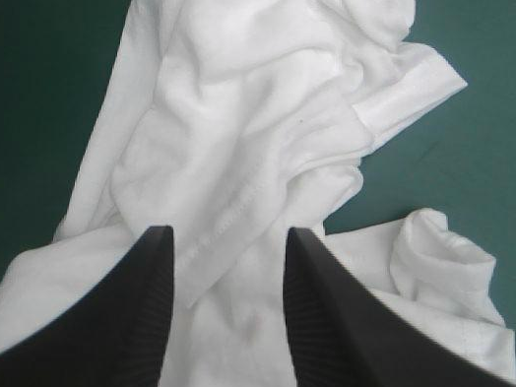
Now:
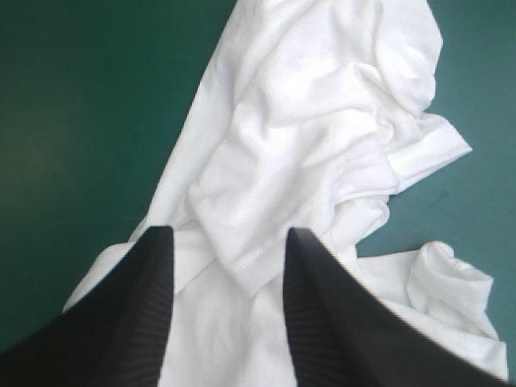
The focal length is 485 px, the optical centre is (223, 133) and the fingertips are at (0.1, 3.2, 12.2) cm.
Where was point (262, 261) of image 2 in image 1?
[198, 264]
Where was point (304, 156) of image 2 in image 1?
[248, 119]
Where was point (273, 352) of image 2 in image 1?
[217, 377]
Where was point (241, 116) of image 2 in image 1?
[168, 73]
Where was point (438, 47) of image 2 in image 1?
out of view
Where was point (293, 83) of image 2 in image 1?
[228, 22]
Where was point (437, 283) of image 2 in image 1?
[427, 266]
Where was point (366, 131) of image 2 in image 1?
[327, 77]
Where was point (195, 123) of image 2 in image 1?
[120, 85]
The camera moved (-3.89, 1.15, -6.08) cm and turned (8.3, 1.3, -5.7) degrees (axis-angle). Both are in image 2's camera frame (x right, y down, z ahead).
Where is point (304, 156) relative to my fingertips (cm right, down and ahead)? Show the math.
Same point in image 1: (248, 119)
Lens distortion: small
Without the rotation = (248, 119) rotated by (-8.3, -1.3, 5.7) degrees = (235, 191)
Parallax in x = 235 - 304 = -69 px
Pixels from centre = 235 - 223 = 12 px
Depth = (focal length * move right - pixels from centre * move ahead) / parallax = (485 * (-3.89) - 12 * (-6.08)) / (-69) = (-1886.65 - (-72.96)) / (-69) = -1813.69 / (-69) = 26.3 cm
Right of the camera = (x - centre x) * depth / focal length = (304 - 223) * 26.3 / 485 = 4.4 cm
Down from the camera = (y - centre y) * depth / focal length = (156 - 133) * 26.3 / 485 = 1.2 cm
From the fingertips = (right, down, depth) - fingertips = (4.4, 1.2, 26.3) - (0.1, 3.2, 12.2) = (4.3, -2.0, 14.1) cm
Between the fingers? no
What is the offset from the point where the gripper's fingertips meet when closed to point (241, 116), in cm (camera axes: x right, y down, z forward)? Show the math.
Same point in image 1: (168, 73)
Lens distortion: small
Without the rotation = (168, 73) rotated by (-8.3, -1.3, 5.7) degrees = (160, 138)
Parallax in x = 160 - 241 = -81 px
Pixels from centre = 160 - 223 = -63 px
Depth = (focal length * move right - pixels from centre * move ahead) / parallax = (485 * (-3.89) - (-63) * (-6.08)) / (-81) = (-1886.65 - 383.04) / (-81) = -2269.69 / (-81) = 28.0 cm
Right of the camera = (x - centre x) * depth / focal length = (241 - 223) * 28.0 / 485 = 1.0 cm
Down from the camera = (y - centre y) * depth / focal length = (116 - 133) * 28.0 / 485 = -1.0 cm
From the fingertips = (right, down, depth) - fingertips = (1.0, -1.0, 28.0) - (0.1, 3.2, 12.2) = (0.9, -4.2, 15.8) cm
Between the fingers? no
